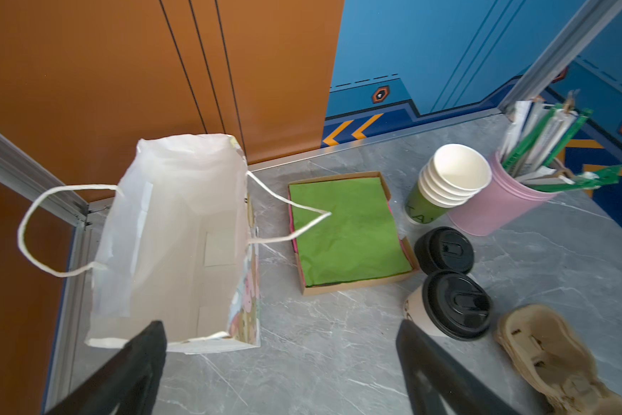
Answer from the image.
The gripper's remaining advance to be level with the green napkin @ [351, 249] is 0.29 meters.
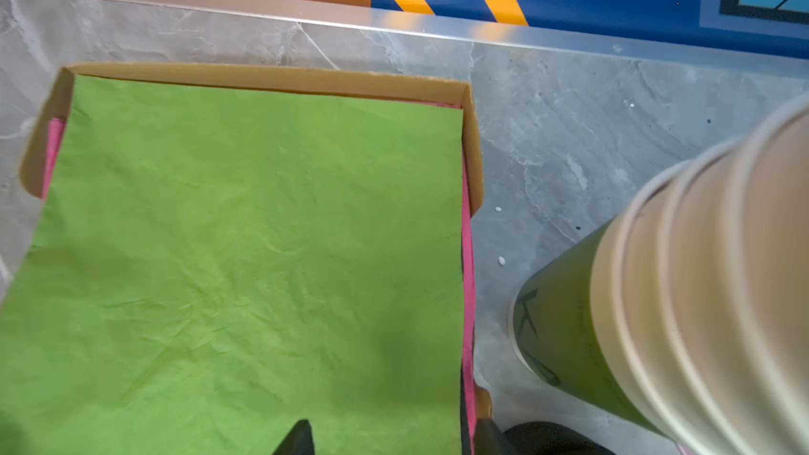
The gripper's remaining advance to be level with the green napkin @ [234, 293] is 0.06 meters.
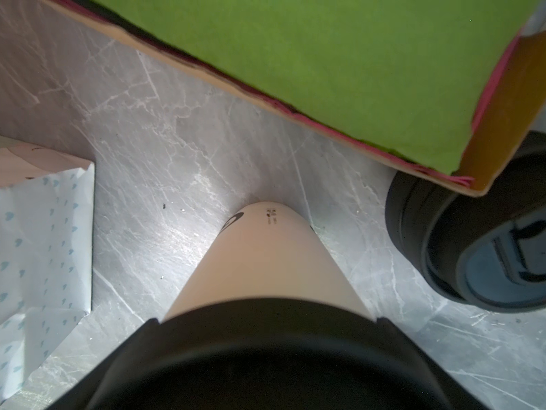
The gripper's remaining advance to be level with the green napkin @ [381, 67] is 0.04 meters.
